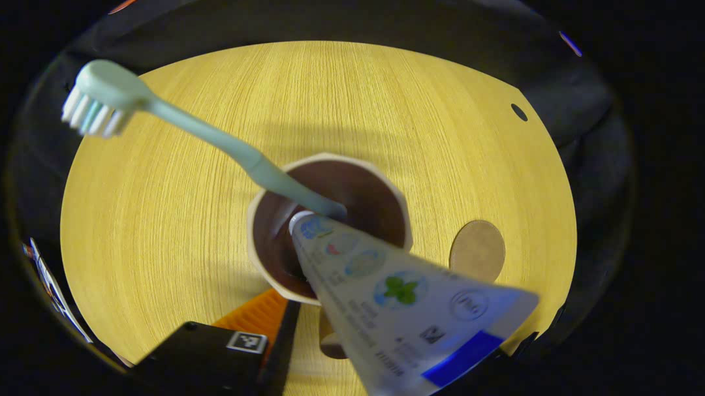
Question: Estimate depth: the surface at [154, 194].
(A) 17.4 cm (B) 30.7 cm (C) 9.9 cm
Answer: (A) 17.4 cm

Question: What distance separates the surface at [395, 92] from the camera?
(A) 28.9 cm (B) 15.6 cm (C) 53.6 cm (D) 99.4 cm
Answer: (A) 28.9 cm

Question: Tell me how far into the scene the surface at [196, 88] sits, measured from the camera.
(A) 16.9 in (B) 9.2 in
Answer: (B) 9.2 in

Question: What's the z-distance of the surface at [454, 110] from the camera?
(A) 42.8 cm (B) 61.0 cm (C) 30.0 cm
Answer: (C) 30.0 cm

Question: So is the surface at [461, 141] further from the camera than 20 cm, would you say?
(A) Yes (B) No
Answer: (A) Yes

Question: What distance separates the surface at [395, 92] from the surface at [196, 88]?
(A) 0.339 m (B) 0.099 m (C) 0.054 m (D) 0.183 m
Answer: (A) 0.339 m

